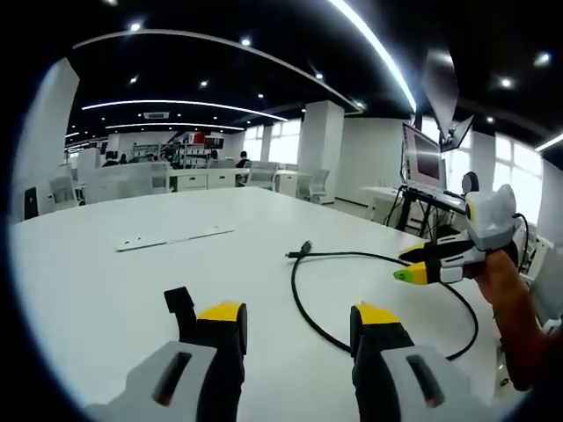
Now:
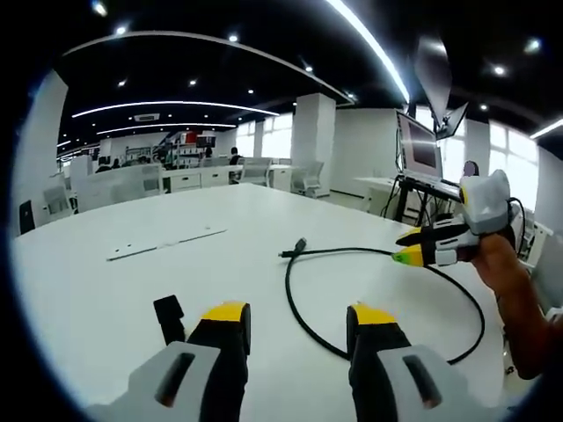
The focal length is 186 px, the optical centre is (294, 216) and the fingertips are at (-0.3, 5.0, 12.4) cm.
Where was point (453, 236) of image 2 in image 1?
[458, 253]
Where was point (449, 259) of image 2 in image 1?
[455, 277]
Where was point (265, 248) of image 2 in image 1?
[270, 250]
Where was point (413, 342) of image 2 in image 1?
[415, 342]
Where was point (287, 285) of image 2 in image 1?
[293, 284]
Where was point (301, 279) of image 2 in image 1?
[307, 279]
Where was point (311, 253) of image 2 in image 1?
[317, 255]
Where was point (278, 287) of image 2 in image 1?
[284, 286]
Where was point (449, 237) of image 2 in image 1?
[454, 254]
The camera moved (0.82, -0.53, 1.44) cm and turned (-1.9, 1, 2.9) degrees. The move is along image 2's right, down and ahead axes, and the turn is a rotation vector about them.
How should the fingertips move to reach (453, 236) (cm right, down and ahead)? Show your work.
Match in image 1: (458, 253)
Lens distortion: too large to triangulate
Estimated depth ≈ 19.7 cm
Right of the camera ≈ 23.2 cm
Down from the camera ≈ 2.8 cm
Offset = (right, down, depth) - fingertips = (23.2, 2.8, 19.7) - (-0.3, 5.0, 12.4) = (23.5, -2.2, 7.3) cm
Would the fingertips close on that exact spot? no
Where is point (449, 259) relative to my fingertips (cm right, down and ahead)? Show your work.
Match in image 1: (455, 277)
Lens distortion: too large to triangulate
Estimated depth ≈ 16.8 cm
Right of the camera ≈ 19.5 cm
Down from the camera ≈ 5.4 cm
Offset = (right, down, depth) - fingertips = (19.5, 5.4, 16.8) - (-0.3, 5.0, 12.4) = (19.8, 0.4, 4.4) cm
Would the fingertips close on that exact spot? no
